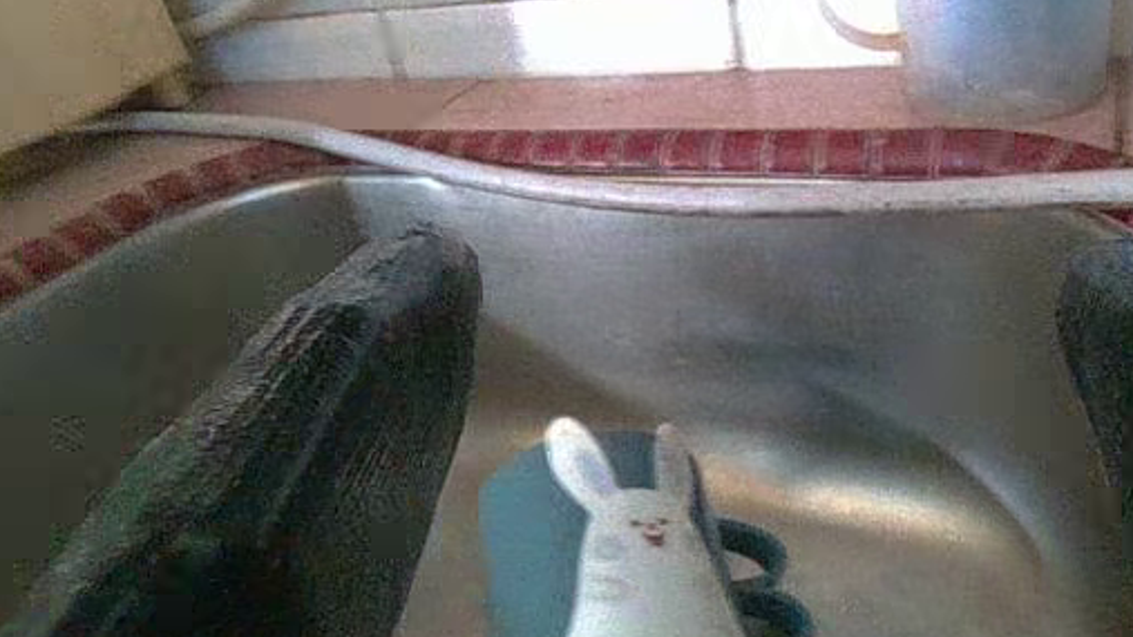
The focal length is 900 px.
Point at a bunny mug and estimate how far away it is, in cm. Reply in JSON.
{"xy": [608, 622], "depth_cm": 24.7}
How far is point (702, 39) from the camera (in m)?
0.382
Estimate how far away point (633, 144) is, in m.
0.334
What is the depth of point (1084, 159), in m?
0.258
